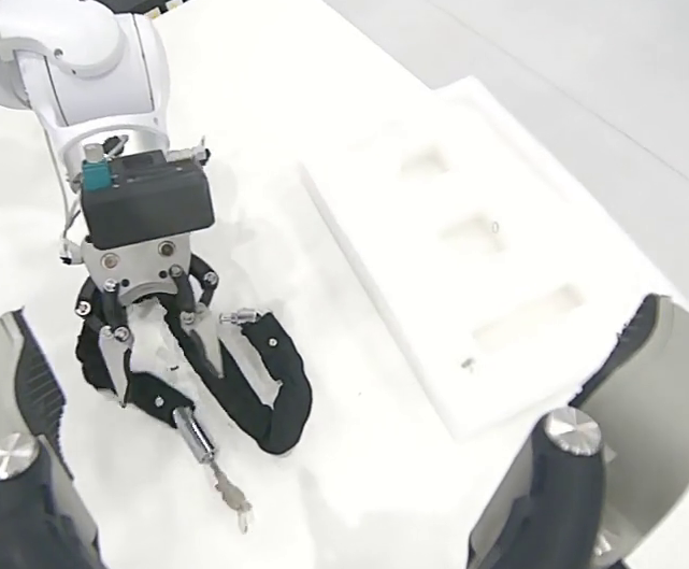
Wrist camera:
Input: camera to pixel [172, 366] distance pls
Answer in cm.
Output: 45.7 cm.
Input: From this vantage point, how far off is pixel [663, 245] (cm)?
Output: 113.1 cm.
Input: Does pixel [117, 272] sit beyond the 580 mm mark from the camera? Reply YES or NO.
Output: NO.
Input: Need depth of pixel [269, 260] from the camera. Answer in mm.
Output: 501 mm.
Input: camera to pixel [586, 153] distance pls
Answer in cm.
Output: 125.5 cm.
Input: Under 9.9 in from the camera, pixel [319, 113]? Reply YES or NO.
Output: NO.
